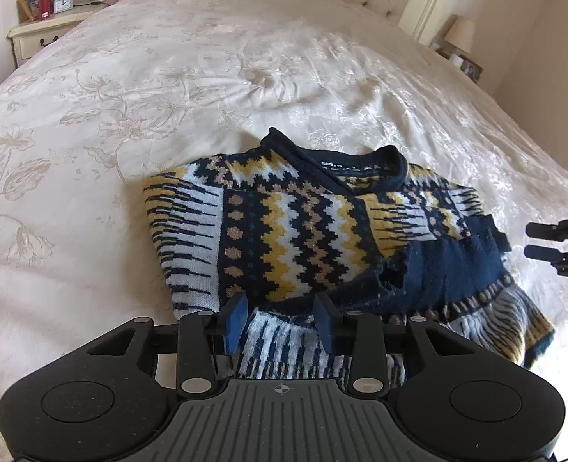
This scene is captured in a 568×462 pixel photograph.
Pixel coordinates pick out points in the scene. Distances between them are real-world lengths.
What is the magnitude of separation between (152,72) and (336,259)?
40.0 cm

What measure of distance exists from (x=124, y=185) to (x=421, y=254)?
291 millimetres

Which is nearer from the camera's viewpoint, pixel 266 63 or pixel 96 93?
pixel 96 93

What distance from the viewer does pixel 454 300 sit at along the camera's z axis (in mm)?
254

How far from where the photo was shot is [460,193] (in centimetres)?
37.7

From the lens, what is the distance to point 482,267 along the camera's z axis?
0.284 m

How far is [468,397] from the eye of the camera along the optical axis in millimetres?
49

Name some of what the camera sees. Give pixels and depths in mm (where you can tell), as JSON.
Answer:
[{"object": "small knitted sweater", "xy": [304, 230], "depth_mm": 254}, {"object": "cream bedspread", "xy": [167, 89], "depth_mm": 358}, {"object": "nightstand", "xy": [43, 27]}]

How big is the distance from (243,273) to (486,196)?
0.463 m

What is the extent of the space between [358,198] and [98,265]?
255 millimetres

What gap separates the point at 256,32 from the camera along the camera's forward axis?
2.124ft

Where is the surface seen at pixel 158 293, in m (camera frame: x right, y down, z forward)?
(-0.091, 0.045, 0.194)

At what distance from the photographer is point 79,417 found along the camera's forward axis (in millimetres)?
40

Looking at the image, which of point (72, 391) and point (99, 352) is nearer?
point (72, 391)

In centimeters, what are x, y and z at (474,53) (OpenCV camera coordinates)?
(140.1, -130.5, 148.3)

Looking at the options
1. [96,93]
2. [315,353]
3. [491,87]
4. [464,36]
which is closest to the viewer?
[315,353]

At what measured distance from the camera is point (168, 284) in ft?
0.606

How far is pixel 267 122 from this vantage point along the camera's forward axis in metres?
0.360
